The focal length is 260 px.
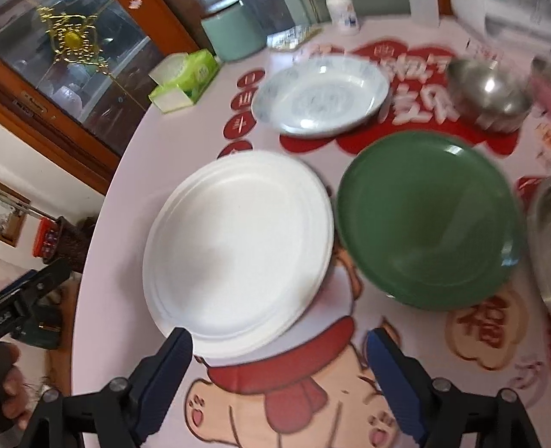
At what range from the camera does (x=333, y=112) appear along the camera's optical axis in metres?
0.30

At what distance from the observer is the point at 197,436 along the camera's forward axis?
0.19m

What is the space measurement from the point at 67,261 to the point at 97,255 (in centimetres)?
97.3

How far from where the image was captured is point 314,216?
0.24 metres

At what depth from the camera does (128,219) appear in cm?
37.9

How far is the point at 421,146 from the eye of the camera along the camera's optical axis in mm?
227

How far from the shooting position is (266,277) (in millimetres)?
241

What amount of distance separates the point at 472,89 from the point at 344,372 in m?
0.34

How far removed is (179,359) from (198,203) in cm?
25.3

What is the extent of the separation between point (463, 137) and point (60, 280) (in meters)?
0.42

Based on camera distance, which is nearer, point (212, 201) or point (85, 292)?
point (212, 201)

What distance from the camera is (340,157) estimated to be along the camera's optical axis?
275 mm

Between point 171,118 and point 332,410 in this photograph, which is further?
point 171,118

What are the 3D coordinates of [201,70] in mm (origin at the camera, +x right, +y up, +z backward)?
(-147, 314, -450)

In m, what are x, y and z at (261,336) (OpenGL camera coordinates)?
(-0.012, -0.092, -0.200)

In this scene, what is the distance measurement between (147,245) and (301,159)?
0.709 feet

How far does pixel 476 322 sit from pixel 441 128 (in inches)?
8.34

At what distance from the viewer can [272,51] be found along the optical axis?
460mm

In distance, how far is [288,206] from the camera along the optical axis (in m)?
0.27

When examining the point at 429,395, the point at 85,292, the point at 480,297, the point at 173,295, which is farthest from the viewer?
the point at 85,292

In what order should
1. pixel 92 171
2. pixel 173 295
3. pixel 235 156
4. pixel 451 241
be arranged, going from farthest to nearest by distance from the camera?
1. pixel 92 171
2. pixel 235 156
3. pixel 173 295
4. pixel 451 241

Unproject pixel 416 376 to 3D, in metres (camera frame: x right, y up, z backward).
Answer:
(0.048, -0.050, -0.068)

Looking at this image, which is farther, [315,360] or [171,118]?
[171,118]
